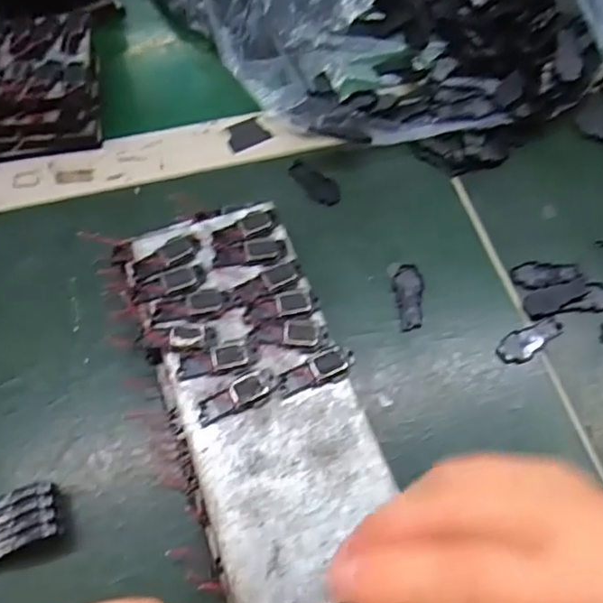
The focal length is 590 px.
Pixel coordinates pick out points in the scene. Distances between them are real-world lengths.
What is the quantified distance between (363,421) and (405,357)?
0.190 feet

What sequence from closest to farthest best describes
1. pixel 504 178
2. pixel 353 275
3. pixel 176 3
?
pixel 353 275
pixel 504 178
pixel 176 3

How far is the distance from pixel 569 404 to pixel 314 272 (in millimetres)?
152

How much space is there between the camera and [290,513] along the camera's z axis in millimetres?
251

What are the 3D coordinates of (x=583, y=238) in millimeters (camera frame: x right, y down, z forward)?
(168, -37, 351)

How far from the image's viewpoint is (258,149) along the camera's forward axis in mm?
385

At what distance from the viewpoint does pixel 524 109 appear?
0.384 metres

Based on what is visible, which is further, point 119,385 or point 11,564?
point 119,385

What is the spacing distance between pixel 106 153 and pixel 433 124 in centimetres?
21.1

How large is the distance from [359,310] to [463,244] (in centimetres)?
7.8

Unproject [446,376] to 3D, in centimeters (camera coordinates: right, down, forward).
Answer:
(7.6, 3.9, 30.8)

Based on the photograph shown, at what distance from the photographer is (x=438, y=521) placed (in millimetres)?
177

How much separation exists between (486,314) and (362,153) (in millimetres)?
133

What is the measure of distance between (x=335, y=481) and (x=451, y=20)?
1.156 feet

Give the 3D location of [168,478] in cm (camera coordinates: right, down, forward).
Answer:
(-6.3, 8.4, 28.1)

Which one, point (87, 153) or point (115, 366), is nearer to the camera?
point (115, 366)

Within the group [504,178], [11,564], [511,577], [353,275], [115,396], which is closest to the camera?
[511,577]

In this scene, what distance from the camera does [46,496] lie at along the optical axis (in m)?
0.265

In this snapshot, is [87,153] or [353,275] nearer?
[353,275]

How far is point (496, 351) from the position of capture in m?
0.316

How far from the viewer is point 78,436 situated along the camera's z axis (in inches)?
11.45

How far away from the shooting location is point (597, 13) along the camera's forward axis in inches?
15.28

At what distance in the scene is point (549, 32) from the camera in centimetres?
39.9
